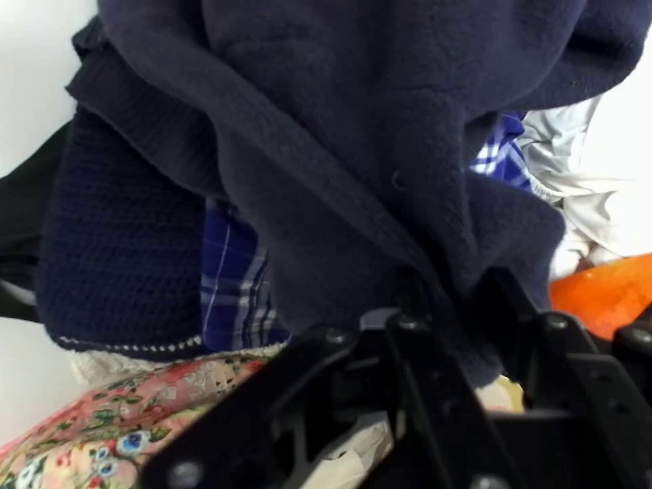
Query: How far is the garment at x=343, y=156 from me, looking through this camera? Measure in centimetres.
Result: Around 16.0 cm
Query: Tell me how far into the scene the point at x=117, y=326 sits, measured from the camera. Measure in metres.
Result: Around 0.389 m
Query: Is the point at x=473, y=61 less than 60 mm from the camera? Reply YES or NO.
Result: NO
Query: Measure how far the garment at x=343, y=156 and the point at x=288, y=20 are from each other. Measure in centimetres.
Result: Around 4.6 cm
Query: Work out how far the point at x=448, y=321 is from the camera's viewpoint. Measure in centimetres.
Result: Around 15.7 cm
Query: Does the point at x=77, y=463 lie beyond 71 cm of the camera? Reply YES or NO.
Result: NO
